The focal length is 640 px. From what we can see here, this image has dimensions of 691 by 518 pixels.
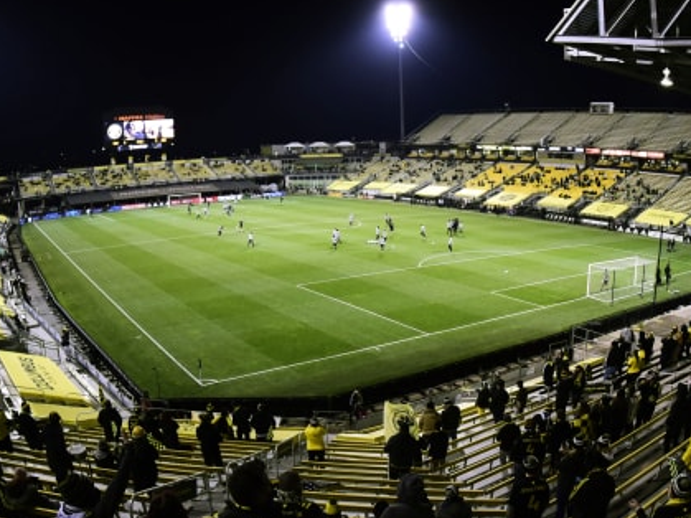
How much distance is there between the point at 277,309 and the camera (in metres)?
30.6

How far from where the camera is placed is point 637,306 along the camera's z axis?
1153 inches

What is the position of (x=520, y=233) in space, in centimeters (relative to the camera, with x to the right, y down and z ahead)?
(1413, -207, 5118)

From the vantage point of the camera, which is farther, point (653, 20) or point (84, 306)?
point (84, 306)

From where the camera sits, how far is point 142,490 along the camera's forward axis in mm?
6871

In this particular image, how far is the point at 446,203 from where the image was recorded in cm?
7208

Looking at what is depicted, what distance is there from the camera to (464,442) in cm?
1339

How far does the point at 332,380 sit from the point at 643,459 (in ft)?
42.0

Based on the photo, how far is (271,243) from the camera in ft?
158

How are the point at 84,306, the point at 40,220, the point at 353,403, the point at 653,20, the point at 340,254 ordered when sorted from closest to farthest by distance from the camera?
the point at 653,20
the point at 353,403
the point at 84,306
the point at 340,254
the point at 40,220

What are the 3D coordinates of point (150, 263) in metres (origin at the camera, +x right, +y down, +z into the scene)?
(-12.64, 0.25, 42.11)

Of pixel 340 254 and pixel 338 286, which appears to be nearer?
pixel 338 286

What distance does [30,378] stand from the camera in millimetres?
19696

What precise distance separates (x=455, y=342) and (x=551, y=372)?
868 cm

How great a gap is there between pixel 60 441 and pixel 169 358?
53.1 feet

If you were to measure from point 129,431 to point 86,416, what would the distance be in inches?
258

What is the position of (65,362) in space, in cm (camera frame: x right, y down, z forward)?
(-1027, 378, 2391)

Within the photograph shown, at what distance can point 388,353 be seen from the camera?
2458 centimetres

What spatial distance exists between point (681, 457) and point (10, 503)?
830cm

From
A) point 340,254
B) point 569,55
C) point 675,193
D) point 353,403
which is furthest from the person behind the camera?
point 675,193

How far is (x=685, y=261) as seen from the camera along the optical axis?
39.5 m

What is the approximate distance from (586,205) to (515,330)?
38.2 meters

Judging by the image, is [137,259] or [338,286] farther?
[137,259]
